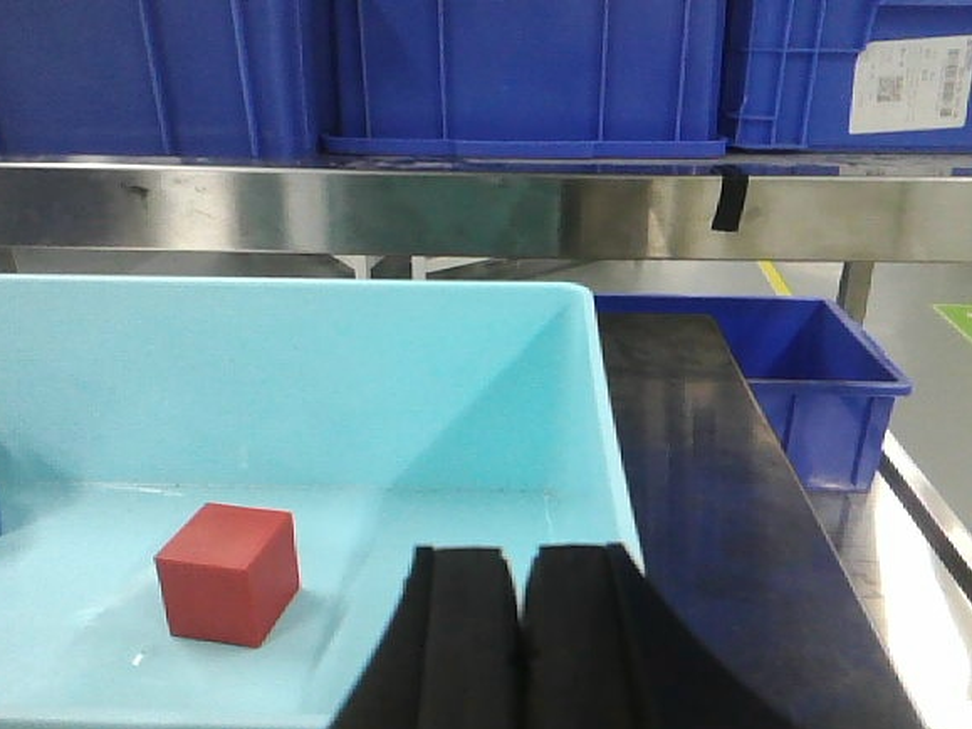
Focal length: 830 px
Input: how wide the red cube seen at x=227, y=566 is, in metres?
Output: 0.050 metres.
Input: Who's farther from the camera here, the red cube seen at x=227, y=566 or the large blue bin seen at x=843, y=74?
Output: The large blue bin.
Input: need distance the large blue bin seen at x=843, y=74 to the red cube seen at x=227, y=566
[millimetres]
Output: 671 millimetres.
